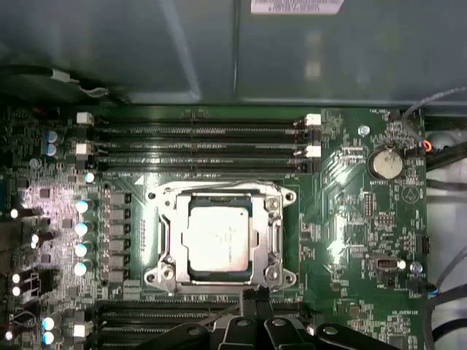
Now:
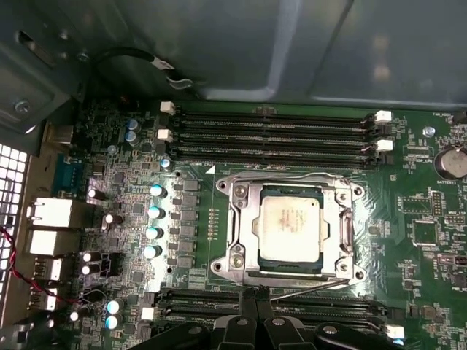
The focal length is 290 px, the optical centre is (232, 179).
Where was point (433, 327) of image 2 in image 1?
[357, 322]
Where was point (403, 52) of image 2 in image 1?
[317, 63]
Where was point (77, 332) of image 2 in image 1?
[18, 346]
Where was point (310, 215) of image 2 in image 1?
[239, 225]
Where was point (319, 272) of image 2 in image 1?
[249, 279]
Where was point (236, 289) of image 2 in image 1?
[170, 298]
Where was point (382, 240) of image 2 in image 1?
[313, 244]
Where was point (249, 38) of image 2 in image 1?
[147, 52]
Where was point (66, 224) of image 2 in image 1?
out of view
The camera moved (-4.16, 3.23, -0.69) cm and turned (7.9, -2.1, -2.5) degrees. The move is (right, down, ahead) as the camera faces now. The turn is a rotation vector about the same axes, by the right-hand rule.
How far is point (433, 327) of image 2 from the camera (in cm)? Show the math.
Match in image 1: (357, 322)
Lens distortion: small
With the camera's turn undone = (357, 322) rotated by (-7.9, 2.1, 2.5) degrees = (373, 385)
Disparity in x = 373 − 433 = -60 px
Pixels from centre = 373 − 232 = 141 px
Depth = (focal length × move right − pixels from centre × move ahead) / disparity = (290 × (-4.16) − 141 × (-0.69)) / (-60) = (-1206.4 − (-97.29)) / (-60) = -1109.11 / (-60) = 18.5 cm
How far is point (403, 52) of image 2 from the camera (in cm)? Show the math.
Match in image 1: (317, 63)
Lens distortion: small
With the camera's turn undone = (317, 63) rotated by (-7.9, 2.1, 2.5) degrees = (329, 110)
Disparity in x = 329 − 403 = -74 px
Pixels from centre = 329 − 232 = 97 px
Depth = (focal length × move right − pixels from centre × move ahead) / disparity = (290 × (-4.16) − 97 × (-0.69)) / (-74) = (-1206.4 − (-66.93)) / (-74) = -1139.47 / (-74) = 15.4 cm
